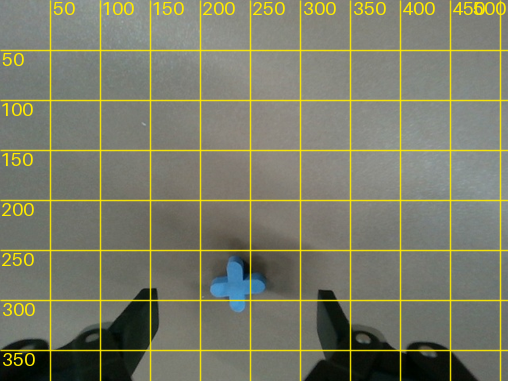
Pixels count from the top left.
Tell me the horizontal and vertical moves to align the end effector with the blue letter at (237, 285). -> Right 0.0 in, then up 0.6 in
